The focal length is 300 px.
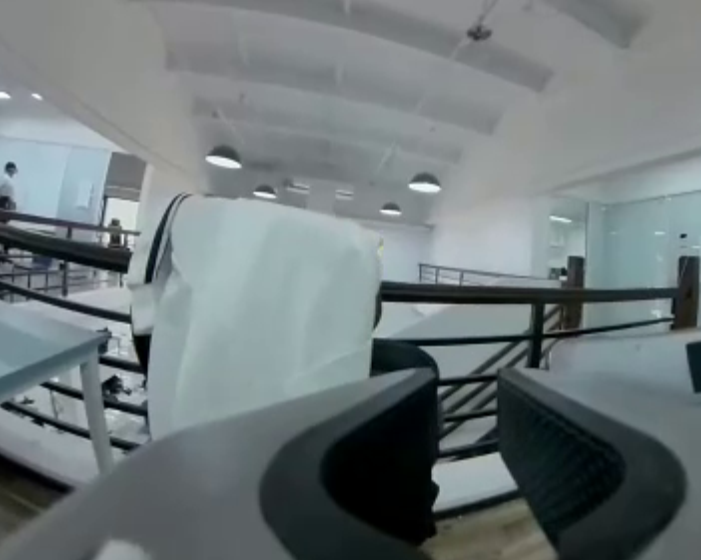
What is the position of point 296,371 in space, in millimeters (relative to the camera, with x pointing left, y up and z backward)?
(58, -94, -333)

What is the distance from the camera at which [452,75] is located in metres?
3.397

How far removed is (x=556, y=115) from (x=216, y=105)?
5704 millimetres

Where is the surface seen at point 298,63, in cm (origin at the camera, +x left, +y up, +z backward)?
(97.5, 305.4, -390.1)

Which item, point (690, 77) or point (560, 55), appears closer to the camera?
point (690, 77)

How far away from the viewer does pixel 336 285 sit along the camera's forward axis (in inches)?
13.70

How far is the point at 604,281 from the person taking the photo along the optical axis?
3.938 meters

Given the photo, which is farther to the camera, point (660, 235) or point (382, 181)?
point (382, 181)

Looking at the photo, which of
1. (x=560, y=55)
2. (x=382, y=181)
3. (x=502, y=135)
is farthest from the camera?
(x=382, y=181)

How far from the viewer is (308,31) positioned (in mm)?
3192

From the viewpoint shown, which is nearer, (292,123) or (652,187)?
(652,187)

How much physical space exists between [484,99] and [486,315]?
3.373 m

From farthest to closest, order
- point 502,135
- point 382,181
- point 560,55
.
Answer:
point 382,181
point 502,135
point 560,55

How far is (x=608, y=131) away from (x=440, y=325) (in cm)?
279.2

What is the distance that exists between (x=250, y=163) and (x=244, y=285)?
7177mm

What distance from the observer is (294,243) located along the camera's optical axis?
0.342 metres

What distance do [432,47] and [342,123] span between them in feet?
8.427

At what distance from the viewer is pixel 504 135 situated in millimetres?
4157

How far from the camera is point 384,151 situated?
19.106ft

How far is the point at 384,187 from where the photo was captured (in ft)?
21.800

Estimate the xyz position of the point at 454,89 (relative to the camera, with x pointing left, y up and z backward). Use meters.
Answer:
(-1.376, 2.831, -3.716)

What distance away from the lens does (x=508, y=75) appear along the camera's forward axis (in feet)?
9.644

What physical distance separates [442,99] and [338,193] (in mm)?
3244
